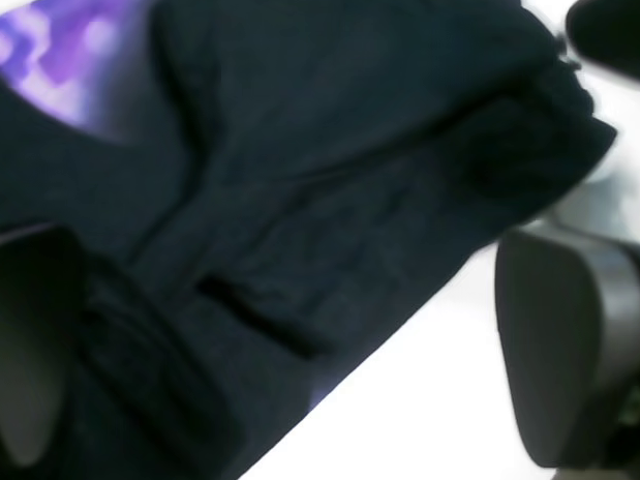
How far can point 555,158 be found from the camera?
0.277m

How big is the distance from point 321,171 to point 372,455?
0.106 m

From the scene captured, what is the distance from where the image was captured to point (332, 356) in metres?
0.199

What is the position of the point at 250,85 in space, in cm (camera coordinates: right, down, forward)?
(-2.6, -5.6, 20.8)

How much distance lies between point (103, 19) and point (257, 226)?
0.308 ft

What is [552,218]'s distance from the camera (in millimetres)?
278

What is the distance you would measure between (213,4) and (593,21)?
0.141 meters

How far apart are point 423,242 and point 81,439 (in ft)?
0.469

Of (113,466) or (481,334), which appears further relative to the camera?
(481,334)

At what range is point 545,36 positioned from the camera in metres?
0.280

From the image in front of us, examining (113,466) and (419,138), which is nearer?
(113,466)

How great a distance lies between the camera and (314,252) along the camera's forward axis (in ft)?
0.677

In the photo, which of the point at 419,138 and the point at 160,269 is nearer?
the point at 160,269

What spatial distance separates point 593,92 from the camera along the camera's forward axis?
32.2cm

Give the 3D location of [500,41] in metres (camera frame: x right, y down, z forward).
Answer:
(0.084, -0.092, 0.271)

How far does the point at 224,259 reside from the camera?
18.7 centimetres

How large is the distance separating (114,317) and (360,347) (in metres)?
0.086

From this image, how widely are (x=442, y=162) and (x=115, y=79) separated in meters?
0.136

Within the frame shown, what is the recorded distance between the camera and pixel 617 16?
0.685 ft

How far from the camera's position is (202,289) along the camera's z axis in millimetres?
186

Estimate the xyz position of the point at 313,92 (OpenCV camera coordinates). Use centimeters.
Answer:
(-0.3, -5.8, 22.5)
